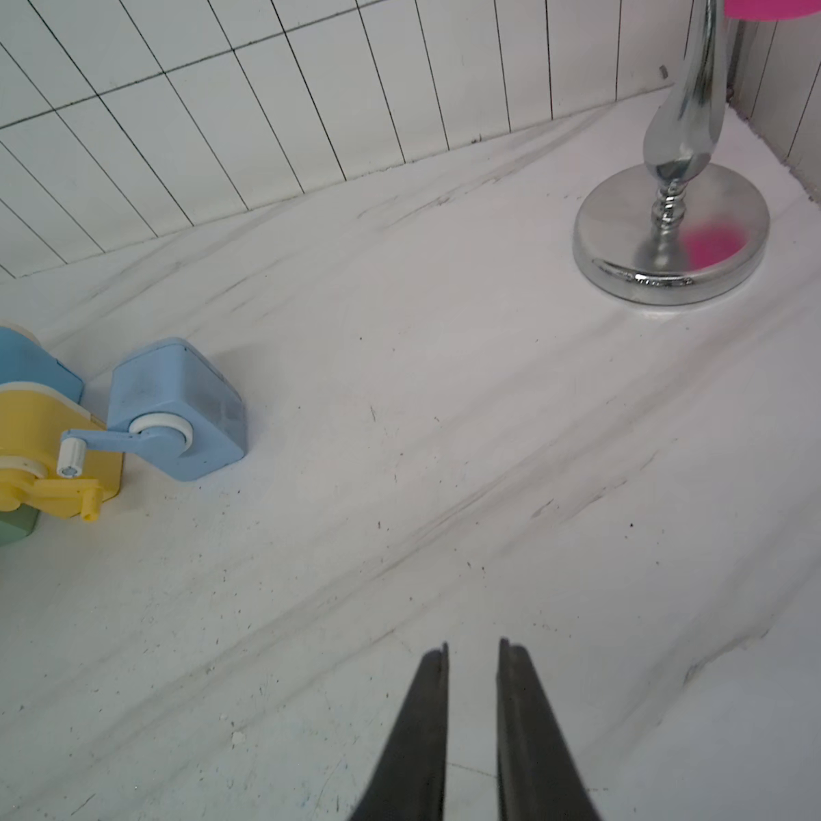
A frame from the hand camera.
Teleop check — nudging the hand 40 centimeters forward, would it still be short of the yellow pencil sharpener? no
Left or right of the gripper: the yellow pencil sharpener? left
